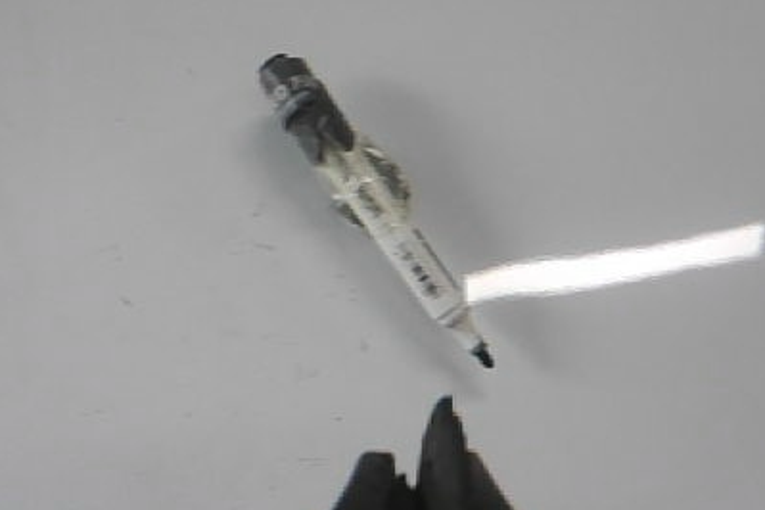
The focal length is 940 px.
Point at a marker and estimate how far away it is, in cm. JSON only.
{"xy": [369, 185], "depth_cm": 34.5}
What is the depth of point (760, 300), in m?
0.366
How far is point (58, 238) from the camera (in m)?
0.368
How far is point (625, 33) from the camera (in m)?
0.373
